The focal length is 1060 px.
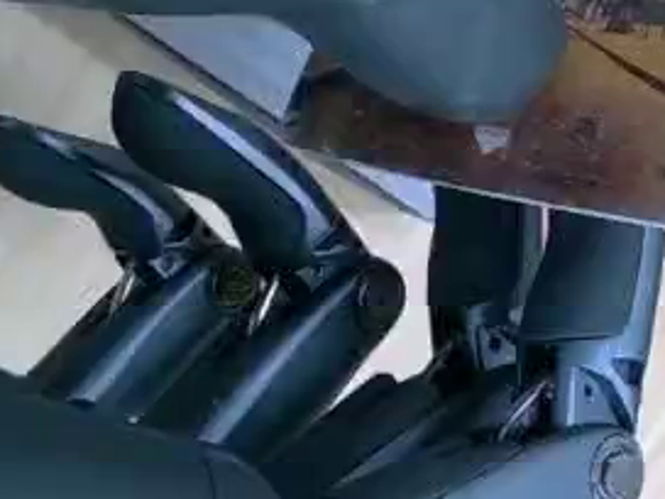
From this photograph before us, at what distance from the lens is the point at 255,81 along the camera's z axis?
23.0 cm

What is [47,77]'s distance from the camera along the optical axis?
0.221 m

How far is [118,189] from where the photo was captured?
6.18 inches

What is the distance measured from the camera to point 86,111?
0.224m
